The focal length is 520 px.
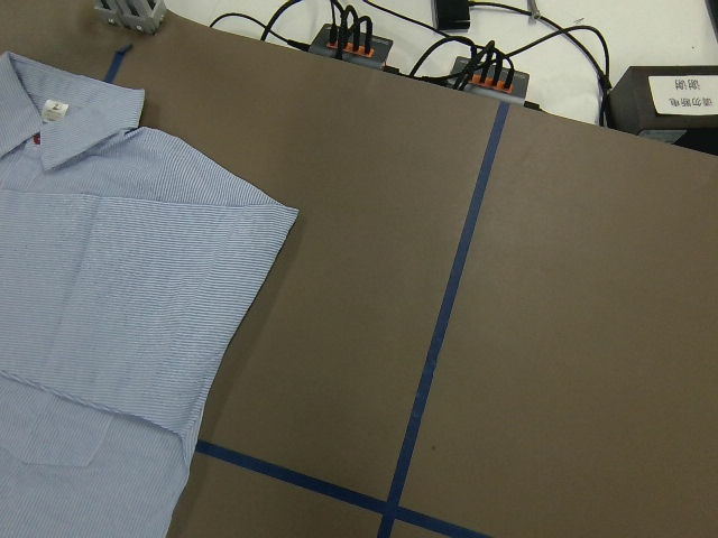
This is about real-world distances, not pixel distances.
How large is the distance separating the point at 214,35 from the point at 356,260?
0.295m

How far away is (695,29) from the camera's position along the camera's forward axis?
67.4cm

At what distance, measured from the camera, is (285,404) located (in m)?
0.445

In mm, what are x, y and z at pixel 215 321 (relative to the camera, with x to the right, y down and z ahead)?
(-127, 47, 455)

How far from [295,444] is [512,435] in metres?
0.182

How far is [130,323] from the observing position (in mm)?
463

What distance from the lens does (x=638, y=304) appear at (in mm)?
467

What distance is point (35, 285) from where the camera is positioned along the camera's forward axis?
1.555ft

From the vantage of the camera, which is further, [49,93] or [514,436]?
[49,93]

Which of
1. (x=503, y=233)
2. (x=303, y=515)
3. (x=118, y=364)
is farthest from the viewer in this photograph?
(x=503, y=233)

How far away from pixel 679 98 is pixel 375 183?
354mm

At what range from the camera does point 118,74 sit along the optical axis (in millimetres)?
543

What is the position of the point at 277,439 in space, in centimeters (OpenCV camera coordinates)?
(-7.0, 14.5, 43.7)

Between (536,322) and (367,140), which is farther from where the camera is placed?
(367,140)

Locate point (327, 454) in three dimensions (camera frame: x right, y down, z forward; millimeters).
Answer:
(-28, 156, 433)

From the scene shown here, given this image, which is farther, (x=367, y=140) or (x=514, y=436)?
(x=367, y=140)

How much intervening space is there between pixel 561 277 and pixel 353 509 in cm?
27.2

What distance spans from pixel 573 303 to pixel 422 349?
14.4 centimetres

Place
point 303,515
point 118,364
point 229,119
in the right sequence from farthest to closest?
point 229,119 → point 118,364 → point 303,515

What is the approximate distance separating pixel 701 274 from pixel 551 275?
0.452 ft

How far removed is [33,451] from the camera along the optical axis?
429 millimetres

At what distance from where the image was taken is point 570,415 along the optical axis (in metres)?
0.440

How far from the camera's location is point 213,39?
1.814 feet
